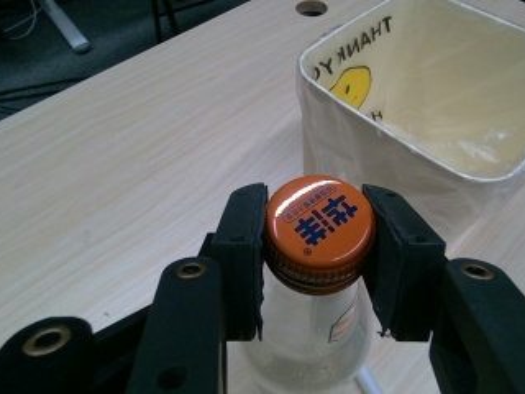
Question: Is the breadth of the orange cap smaller than 1.2 cm?
Answer: no

